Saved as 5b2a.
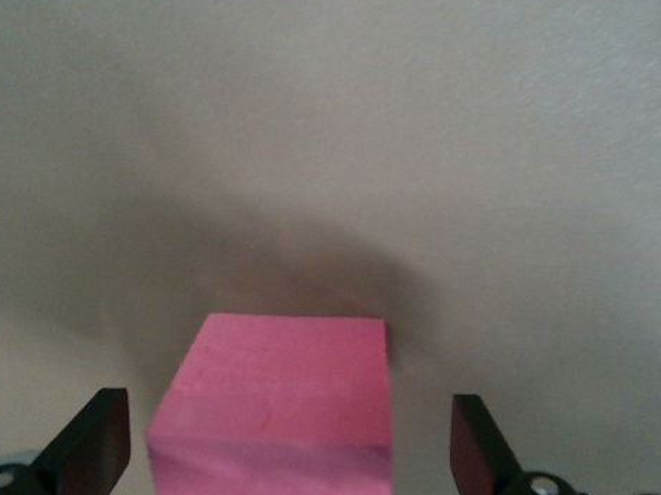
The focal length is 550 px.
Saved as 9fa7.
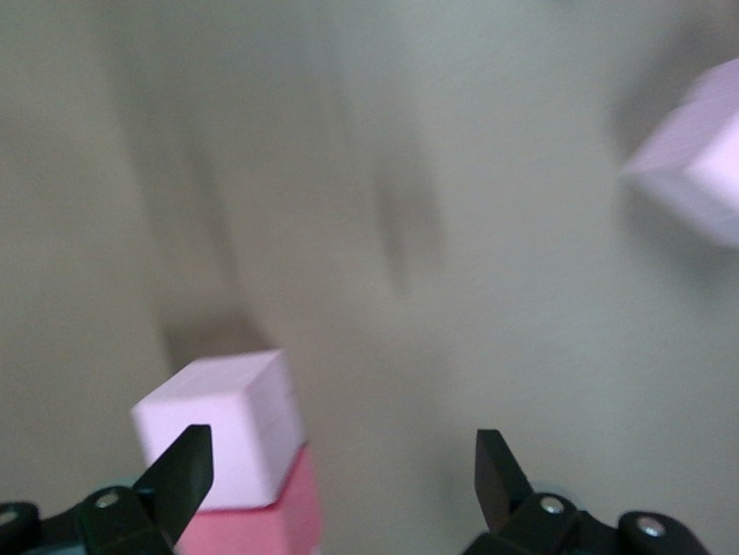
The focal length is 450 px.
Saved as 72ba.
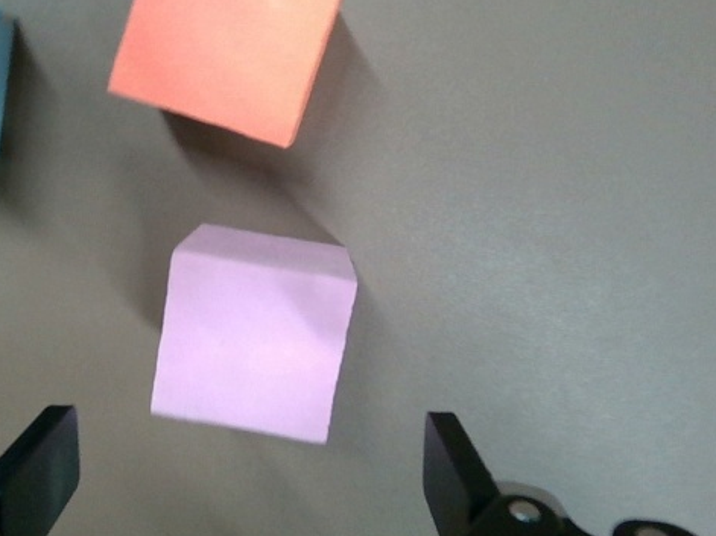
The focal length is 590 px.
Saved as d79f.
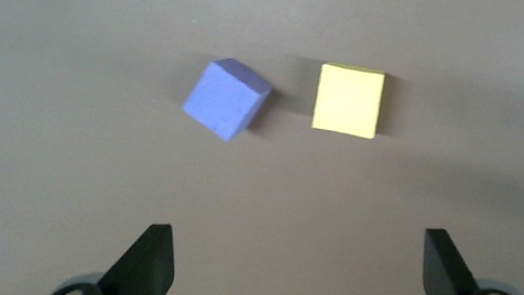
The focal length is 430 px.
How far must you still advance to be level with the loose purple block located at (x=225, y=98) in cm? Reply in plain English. In the gripper's forward direction, the gap from the tips to the loose purple block located at (x=225, y=98) measures 27.1cm.
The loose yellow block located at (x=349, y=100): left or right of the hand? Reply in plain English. With the gripper as reference, the loose yellow block located at (x=349, y=100) sits to the right.
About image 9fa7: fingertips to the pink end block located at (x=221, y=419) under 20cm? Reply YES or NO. YES
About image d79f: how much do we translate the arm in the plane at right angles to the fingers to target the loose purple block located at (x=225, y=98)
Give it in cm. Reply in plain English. Lining up the fingers on the loose purple block located at (x=225, y=98) means moving them 9.2cm left and 2.9cm up.
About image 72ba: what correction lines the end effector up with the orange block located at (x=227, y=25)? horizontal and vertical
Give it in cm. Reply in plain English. In the plane perpendicular to the gripper's axis, the tool must move to align with the orange block located at (x=227, y=25) by 0.9cm left and 12.1cm up.
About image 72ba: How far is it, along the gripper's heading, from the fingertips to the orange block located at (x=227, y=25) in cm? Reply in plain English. Along the gripper's pointing direction, the orange block located at (x=227, y=25) lies ahead of the fingertips by 3.2cm.
